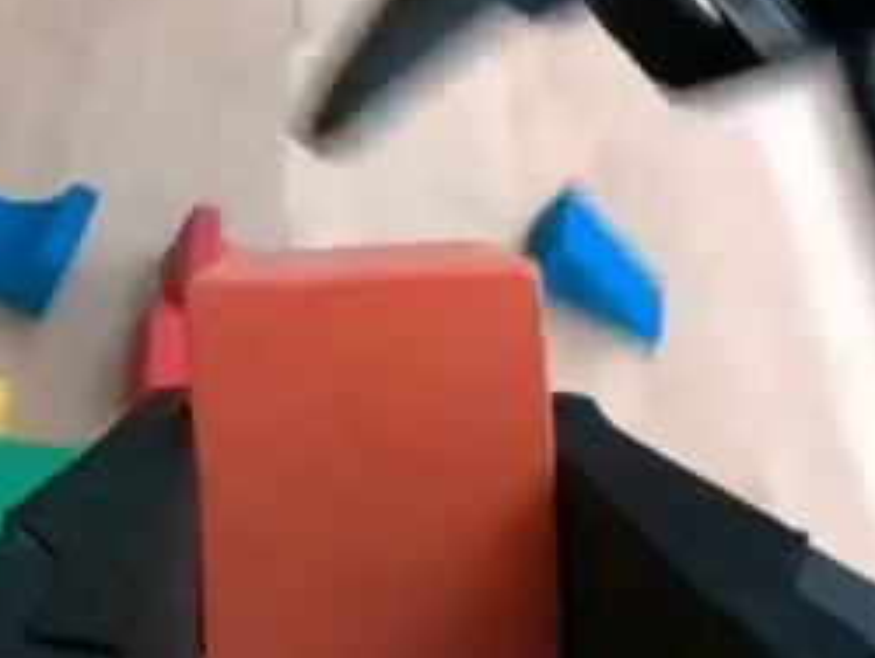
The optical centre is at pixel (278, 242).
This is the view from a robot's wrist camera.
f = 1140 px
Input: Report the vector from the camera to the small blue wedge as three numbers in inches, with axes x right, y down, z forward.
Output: (4.2, 0.3, 15.8)
